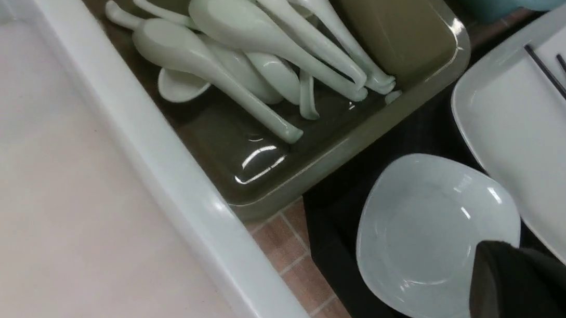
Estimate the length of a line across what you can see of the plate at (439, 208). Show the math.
Physical size ~ 12.9 cm
Edge pixels: (391, 306), (473, 170)
Size in the image = sqrt((473 - 391)**2 + (306 - 170)**2) = 159 px
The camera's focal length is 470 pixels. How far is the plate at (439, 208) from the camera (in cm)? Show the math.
Distance from the camera = focal length * physical size / size in the image = 470 * 12.9 / 159 = 38.1 cm
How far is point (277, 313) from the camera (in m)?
0.213
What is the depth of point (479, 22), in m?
0.453
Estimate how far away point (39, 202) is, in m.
0.332
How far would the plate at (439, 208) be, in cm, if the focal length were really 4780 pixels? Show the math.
Distance from the camera = focal length * physical size / size in the image = 4780 * 12.9 / 159 = 387.8 cm
